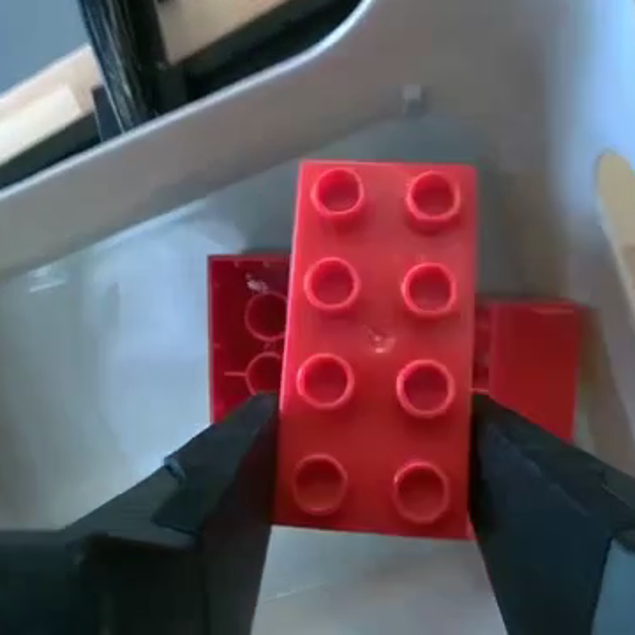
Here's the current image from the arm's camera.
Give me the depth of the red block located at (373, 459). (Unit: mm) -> Around 96mm
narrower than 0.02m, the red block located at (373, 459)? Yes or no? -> No
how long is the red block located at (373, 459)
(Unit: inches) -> Around 2.5in
